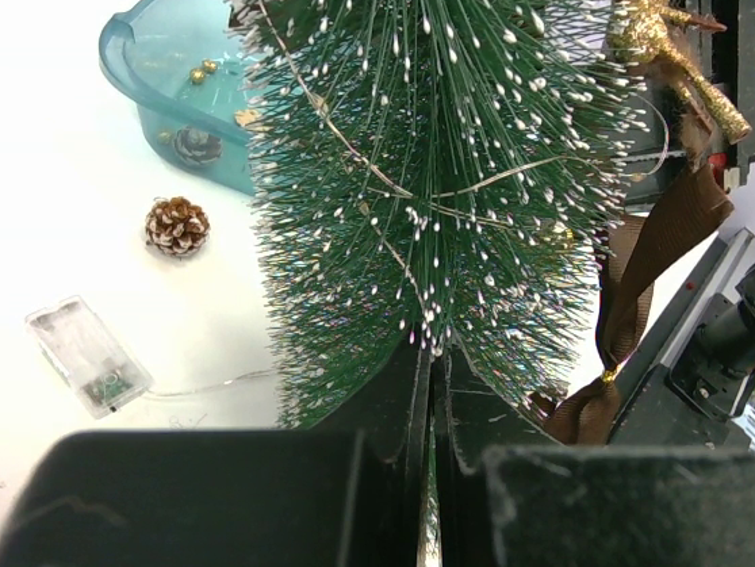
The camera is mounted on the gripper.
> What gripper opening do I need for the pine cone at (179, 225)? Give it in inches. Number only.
1.6
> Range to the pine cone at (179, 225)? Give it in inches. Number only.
14.9
